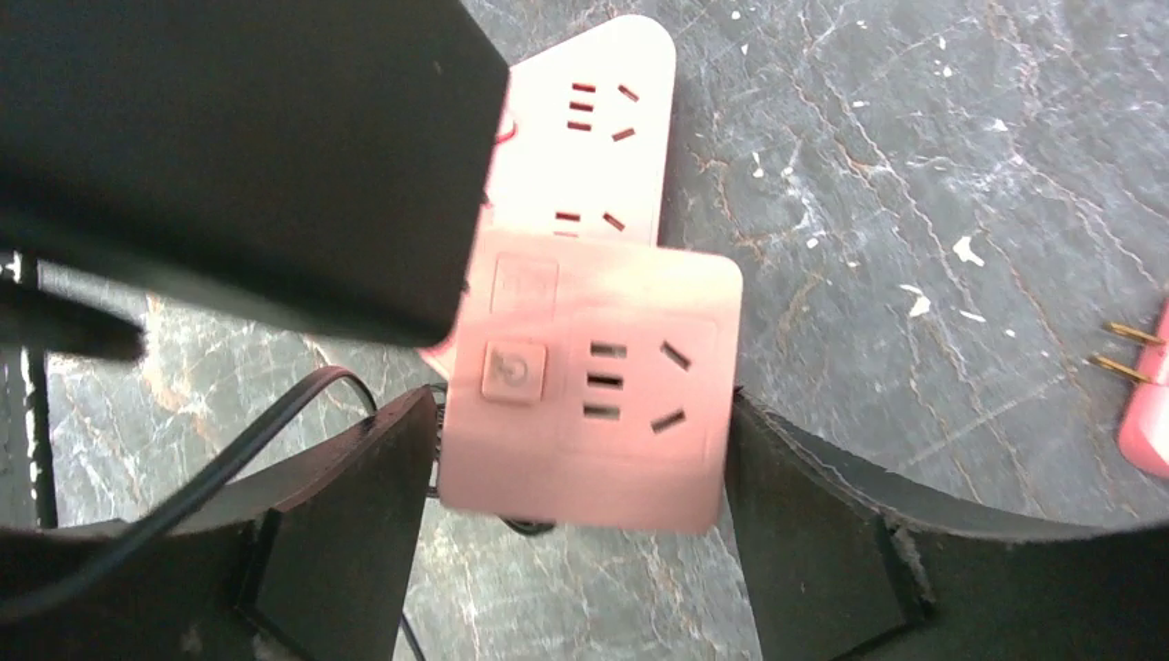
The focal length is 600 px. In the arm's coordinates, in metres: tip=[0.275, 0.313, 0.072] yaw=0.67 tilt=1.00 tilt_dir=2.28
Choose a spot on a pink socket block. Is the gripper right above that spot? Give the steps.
Pink socket block: pixel (586, 426)
Going straight down, the gripper lands at: (575, 399)
Error right in the picture ≈ 0.004 m
Error up in the picture ≈ -0.005 m
Picture right, in the arm's axes = (cos(yaw), sin(yaw)) = (cos(0.67), sin(0.67)) = (0.784, 0.621)
Picture up, in the arm's axes = (-sin(yaw), cos(yaw)) = (-0.621, 0.784)
Move = error right × picture right + error up × picture up = 0.004 × (0.784, 0.621) + (-0.005) × (-0.621, 0.784) = (0.006, -0.001) m
Goal = tip + move = (0.275, 0.313) + (0.006, -0.001) = (0.281, 0.312) m
Length of the move = √(0.006² + (-0.001)²) = 0.006 m
Lined up (within 0.02 m)? 0.006 < 0.02, so yes
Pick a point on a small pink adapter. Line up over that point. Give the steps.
Small pink adapter: pixel (1142, 437)
Going straight down, the gripper lands at: (575, 399)
Error right in the picture ≈ 0.172 m
Error up in the picture ≈ -0.012 m
Picture right, in the arm's axes = (cos(yaw), sin(yaw)) = (cos(0.67), sin(0.67)) = (0.784, 0.621)
Picture up, in the arm's axes = (-sin(yaw), cos(yaw)) = (-0.621, 0.784)
Move = error right × picture right + error up × picture up = 0.172 × (0.784, 0.621) + (-0.012) × (-0.621, 0.784) = (0.142, 0.097) m
Goal = tip + move = (0.275, 0.313) + (0.142, 0.097) = (0.417, 0.410) m
Length of the move = √(0.142² + 0.097²) = 0.172 m
Lined up to begin with (within 0.02 m)? 0.172 ≥ 0.02, so no
